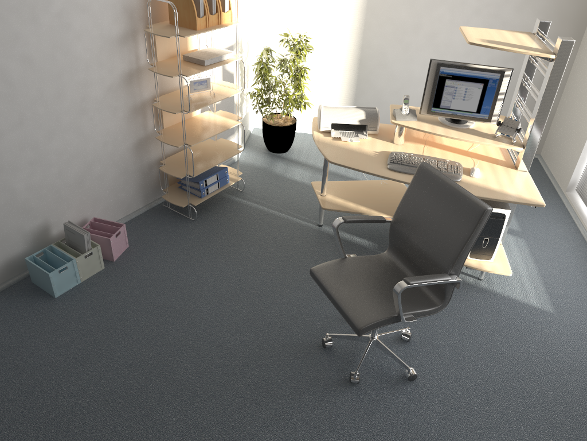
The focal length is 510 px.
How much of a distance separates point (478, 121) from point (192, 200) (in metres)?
2.15

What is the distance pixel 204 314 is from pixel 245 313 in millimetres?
251

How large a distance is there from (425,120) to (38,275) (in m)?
2.73

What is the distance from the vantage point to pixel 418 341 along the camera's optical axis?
9.90 ft

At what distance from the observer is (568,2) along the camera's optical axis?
4.40 metres

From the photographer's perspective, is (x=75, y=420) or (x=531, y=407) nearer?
(x=75, y=420)

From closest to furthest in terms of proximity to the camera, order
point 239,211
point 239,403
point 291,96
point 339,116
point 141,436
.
1. point 141,436
2. point 239,403
3. point 339,116
4. point 239,211
5. point 291,96

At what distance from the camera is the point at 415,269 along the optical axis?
2700 mm

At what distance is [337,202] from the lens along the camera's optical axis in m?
3.72

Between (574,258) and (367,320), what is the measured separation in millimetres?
2255

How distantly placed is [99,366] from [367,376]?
1.45m

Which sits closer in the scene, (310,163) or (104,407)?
(104,407)

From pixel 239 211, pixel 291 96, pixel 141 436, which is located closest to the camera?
pixel 141 436

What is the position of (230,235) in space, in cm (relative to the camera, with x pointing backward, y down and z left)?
(-380, 11, 47)

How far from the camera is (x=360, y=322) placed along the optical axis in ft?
7.78

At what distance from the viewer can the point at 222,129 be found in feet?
12.6

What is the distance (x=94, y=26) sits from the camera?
3090mm

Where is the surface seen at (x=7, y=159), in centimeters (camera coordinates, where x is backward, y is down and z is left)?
(-293, -35, 165)

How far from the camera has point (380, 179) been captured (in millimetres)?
4632

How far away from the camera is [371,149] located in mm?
3458

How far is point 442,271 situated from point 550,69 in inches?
57.5

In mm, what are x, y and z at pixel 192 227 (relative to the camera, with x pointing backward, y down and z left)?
(-3855, 50, 763)

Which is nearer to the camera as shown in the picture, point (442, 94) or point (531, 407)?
point (531, 407)
